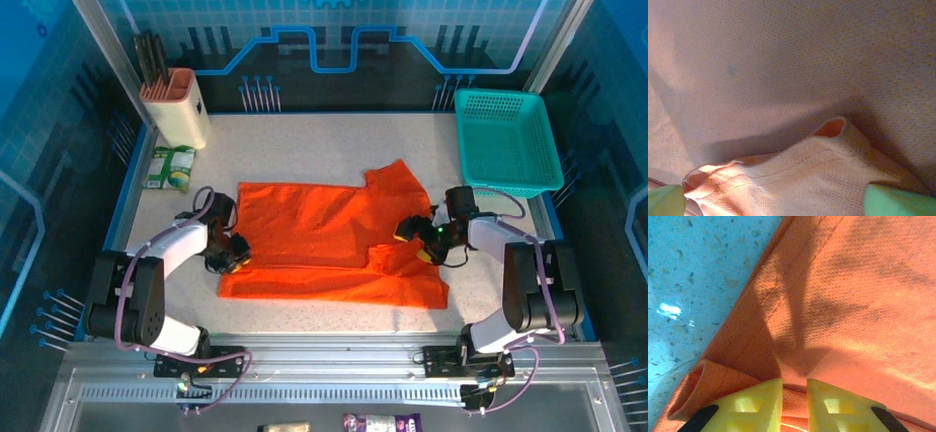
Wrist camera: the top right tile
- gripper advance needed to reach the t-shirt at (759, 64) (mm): 34
